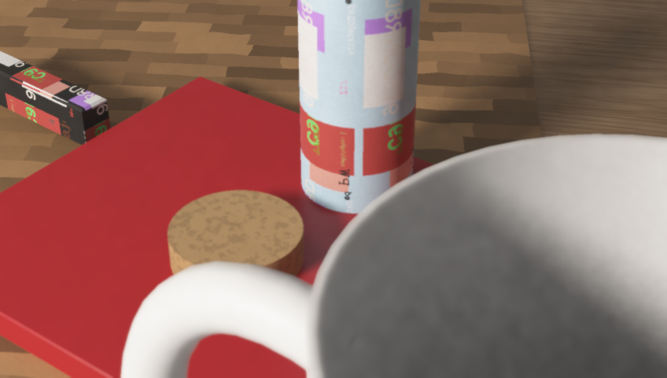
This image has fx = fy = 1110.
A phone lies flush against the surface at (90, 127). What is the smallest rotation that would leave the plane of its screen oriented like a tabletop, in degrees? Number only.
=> 90
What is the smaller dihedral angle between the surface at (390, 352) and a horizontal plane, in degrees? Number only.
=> 89
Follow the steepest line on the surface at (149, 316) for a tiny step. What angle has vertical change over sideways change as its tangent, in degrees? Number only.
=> 69
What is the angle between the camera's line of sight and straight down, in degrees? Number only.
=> 56
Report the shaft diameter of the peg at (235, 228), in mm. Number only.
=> 35
